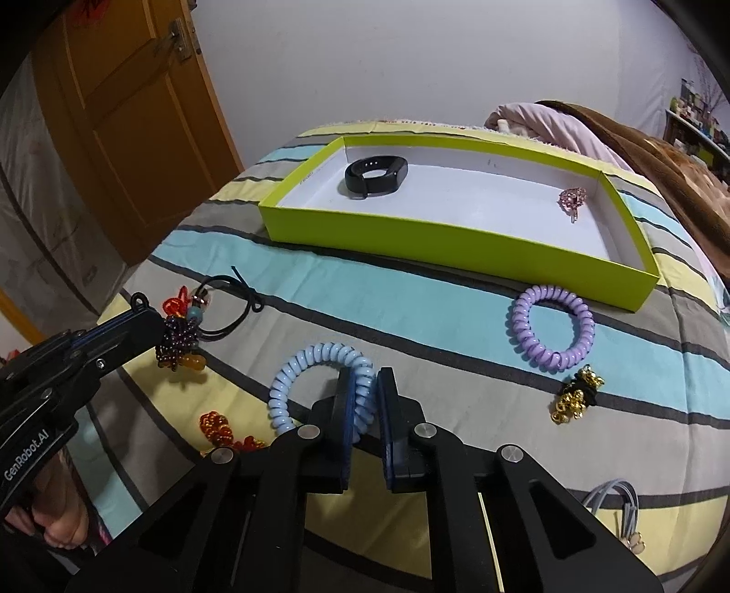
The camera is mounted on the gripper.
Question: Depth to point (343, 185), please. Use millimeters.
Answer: The depth is 246 millimeters.

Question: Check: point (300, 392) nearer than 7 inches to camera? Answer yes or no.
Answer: yes

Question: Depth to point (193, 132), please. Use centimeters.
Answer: I'd estimate 71.6 centimeters.

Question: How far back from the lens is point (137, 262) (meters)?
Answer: That's 1.236 meters.

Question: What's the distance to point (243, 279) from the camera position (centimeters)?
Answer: Approximately 18.8 centimeters.

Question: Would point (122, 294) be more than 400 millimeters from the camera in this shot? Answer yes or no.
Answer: no

